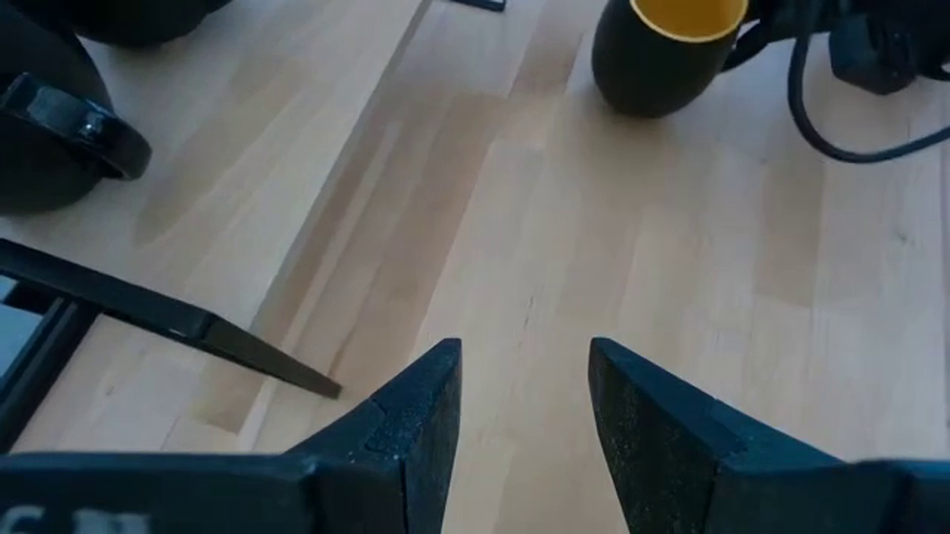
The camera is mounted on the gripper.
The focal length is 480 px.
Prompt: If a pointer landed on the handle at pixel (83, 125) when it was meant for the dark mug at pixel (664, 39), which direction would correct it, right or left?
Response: right

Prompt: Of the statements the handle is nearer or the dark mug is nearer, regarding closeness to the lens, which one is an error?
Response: the dark mug is nearer

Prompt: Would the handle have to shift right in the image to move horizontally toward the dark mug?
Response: yes

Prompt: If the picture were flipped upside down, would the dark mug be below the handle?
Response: yes

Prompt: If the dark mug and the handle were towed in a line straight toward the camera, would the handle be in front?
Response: yes

